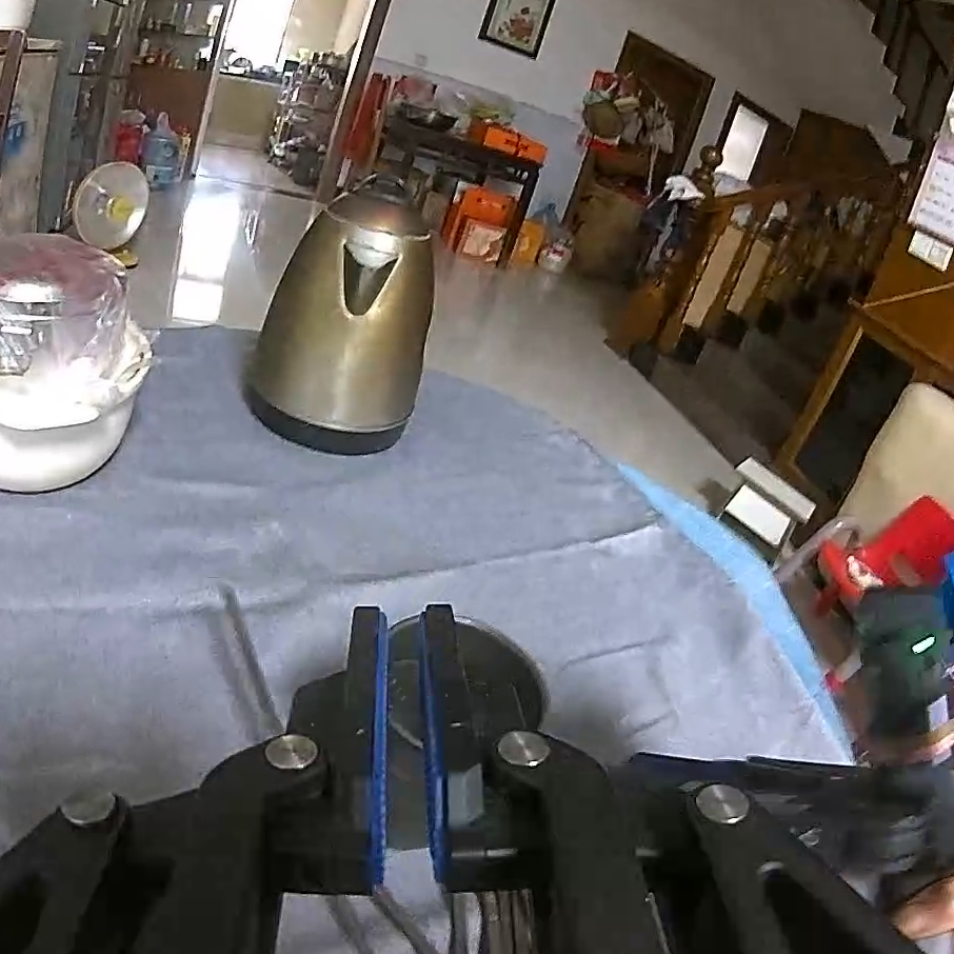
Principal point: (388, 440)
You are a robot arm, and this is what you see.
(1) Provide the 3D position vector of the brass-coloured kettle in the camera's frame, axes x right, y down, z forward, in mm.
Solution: (-50, -96, 615)
